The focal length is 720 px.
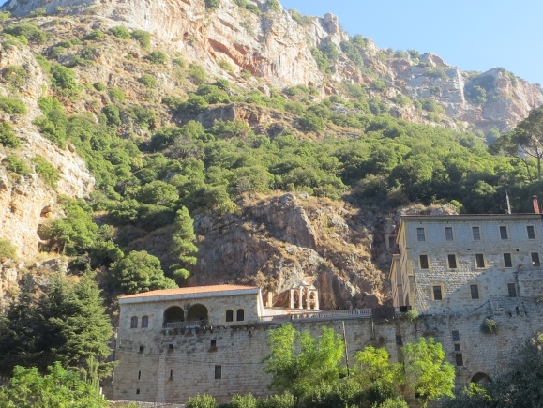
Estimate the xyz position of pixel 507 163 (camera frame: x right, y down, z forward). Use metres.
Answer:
(24.64, -4.19, 73.36)

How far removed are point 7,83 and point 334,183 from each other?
3604 centimetres

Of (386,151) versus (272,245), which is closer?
(272,245)

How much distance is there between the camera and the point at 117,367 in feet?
143

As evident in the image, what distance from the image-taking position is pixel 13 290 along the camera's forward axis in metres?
49.8

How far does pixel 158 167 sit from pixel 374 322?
139ft

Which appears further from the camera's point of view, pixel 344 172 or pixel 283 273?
pixel 344 172

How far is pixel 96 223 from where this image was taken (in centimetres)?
6449

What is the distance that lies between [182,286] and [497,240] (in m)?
24.6

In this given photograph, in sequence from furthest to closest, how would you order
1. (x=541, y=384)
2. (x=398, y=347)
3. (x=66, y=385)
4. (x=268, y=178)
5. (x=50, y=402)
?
(x=268, y=178) > (x=398, y=347) > (x=66, y=385) > (x=50, y=402) > (x=541, y=384)

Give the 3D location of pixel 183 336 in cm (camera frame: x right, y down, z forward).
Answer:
(-512, 782, 4371)

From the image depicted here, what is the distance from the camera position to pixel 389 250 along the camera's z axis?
61128 mm

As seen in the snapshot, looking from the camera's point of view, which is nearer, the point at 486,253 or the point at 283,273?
the point at 486,253

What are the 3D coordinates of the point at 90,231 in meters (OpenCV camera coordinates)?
(-14.49, 2.19, 60.37)

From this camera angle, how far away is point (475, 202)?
63.9 m

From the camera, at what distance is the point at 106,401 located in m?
36.9

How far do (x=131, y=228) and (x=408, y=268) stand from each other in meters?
28.4

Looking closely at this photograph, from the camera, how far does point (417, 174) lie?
68159mm

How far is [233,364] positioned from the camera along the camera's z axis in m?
42.5

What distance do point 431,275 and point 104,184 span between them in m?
39.6

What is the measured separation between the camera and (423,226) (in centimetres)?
4650

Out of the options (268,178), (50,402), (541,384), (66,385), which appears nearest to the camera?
(541,384)

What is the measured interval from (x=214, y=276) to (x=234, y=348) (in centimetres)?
1535
